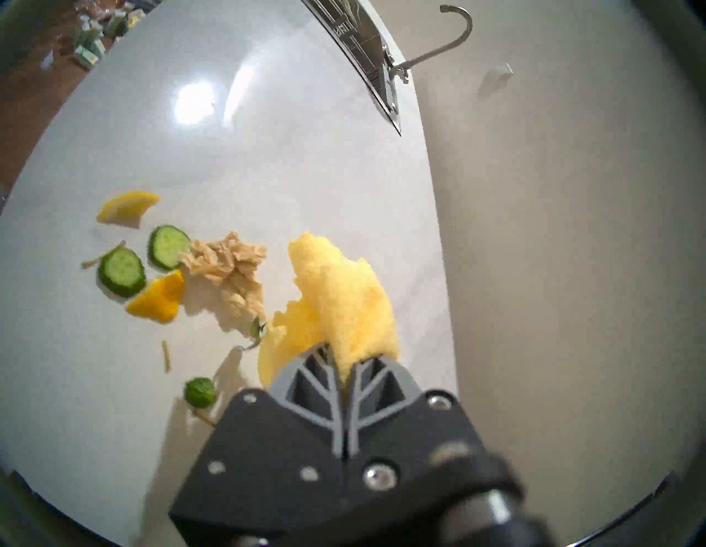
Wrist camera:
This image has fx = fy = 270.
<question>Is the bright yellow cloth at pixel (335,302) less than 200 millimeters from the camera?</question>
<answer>Yep</answer>
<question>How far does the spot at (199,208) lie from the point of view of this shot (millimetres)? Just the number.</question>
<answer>197</answer>
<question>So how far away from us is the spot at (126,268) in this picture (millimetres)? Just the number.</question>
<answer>142</answer>
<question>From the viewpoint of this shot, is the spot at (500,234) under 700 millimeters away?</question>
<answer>Nope</answer>
